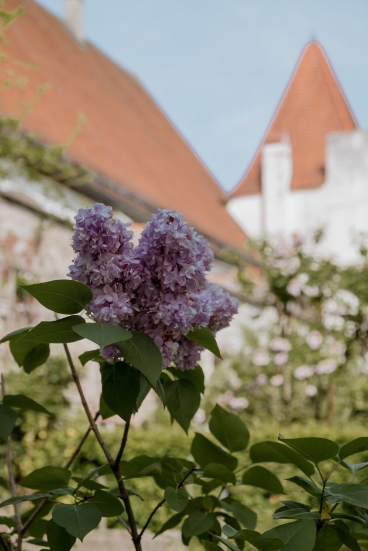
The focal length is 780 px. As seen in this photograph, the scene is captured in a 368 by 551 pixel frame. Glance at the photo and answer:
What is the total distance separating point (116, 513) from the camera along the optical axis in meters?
1.07

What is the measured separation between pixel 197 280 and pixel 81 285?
174 millimetres

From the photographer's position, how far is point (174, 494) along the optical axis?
1.14 meters

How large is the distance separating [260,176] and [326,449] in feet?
64.8

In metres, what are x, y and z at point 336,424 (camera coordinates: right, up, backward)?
(1.71, -1.68, -8.80)

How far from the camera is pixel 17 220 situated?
863 cm

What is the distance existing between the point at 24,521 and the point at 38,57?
12503 millimetres

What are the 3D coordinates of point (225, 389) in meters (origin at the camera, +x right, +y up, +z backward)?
(0.52, -1.44, -9.88)

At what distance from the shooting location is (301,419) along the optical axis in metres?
9.05

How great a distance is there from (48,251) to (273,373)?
3.08m

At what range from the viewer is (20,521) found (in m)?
1.33

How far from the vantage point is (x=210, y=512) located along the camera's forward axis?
123cm

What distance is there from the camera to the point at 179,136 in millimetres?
19297

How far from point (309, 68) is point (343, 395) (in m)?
15.2

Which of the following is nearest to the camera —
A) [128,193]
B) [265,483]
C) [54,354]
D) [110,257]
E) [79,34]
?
[110,257]

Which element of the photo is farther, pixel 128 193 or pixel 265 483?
pixel 128 193

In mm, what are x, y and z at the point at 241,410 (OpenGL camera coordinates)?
(679, -1605, -9320)

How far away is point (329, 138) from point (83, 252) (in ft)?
59.9

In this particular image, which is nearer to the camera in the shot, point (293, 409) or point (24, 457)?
point (24, 457)

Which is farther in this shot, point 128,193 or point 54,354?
point 128,193

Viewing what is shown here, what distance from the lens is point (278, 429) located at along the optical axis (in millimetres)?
7062

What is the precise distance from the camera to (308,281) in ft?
30.8

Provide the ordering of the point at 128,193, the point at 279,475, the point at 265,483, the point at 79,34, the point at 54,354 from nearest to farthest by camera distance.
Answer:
the point at 265,483
the point at 279,475
the point at 54,354
the point at 128,193
the point at 79,34
